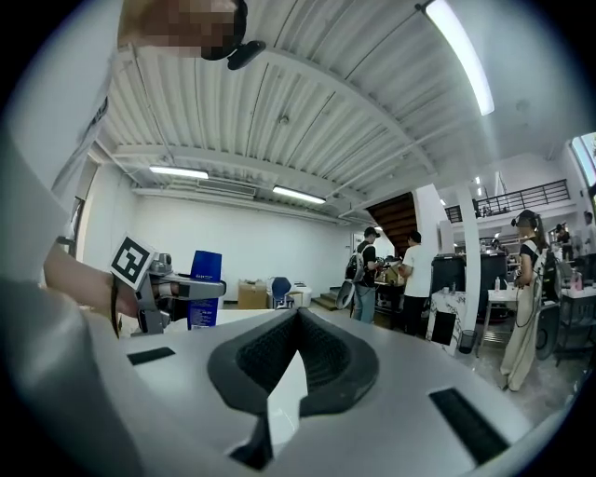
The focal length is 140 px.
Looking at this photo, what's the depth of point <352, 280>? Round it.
1.9 m
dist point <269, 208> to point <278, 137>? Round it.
1.9 m
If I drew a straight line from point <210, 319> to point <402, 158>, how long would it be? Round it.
2.9 m
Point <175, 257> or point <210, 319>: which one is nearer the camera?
point <210, 319>
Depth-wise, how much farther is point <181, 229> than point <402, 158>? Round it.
1.1 m
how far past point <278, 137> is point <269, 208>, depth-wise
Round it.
1.7 m
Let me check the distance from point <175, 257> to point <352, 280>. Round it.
3.9 m
